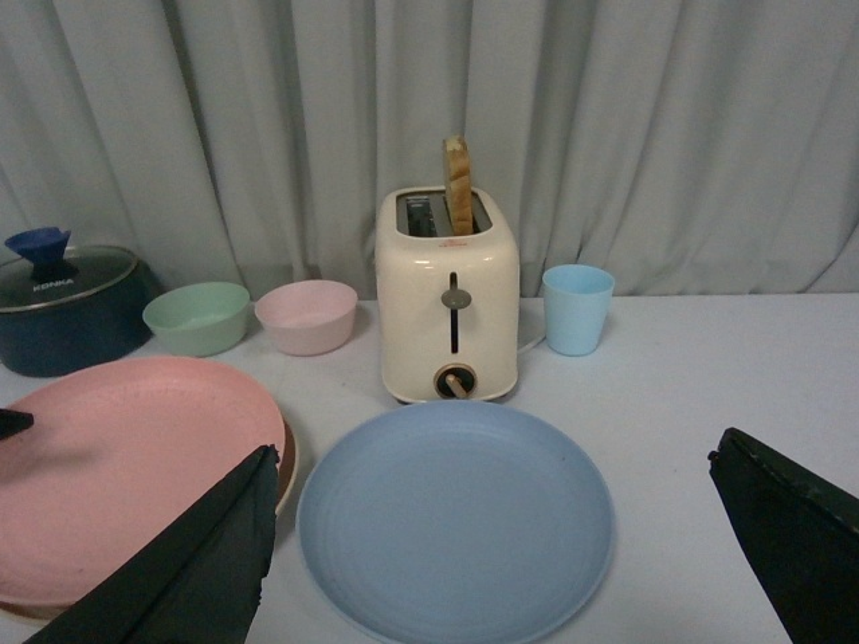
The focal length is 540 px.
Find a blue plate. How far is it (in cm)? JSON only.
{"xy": [458, 523], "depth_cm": 39.3}
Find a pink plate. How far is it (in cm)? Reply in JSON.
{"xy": [128, 468], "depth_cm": 44.6}
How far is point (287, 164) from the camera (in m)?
0.59
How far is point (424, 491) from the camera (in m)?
0.42
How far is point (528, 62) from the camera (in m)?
0.53
